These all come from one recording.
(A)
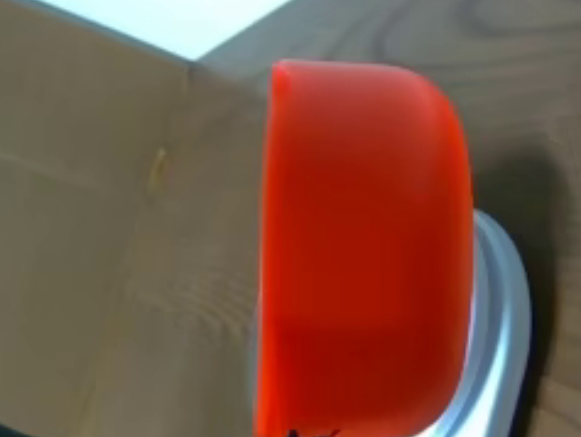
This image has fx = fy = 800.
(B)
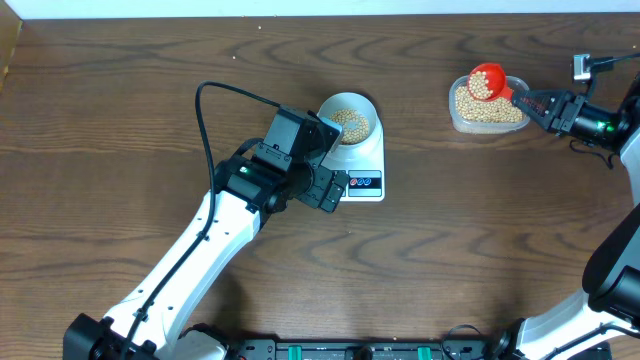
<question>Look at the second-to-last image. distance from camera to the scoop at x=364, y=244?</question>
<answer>That's 10.3cm.</answer>
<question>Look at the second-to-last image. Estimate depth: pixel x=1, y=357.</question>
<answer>Depth: 108.1cm.</answer>
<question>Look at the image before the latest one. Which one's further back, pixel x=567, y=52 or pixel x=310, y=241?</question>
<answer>The more distant is pixel x=567, y=52.</answer>
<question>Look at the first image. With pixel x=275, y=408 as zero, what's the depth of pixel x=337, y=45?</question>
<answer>By about 59.3cm.</answer>
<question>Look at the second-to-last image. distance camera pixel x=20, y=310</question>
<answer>That's 109.2cm.</answer>
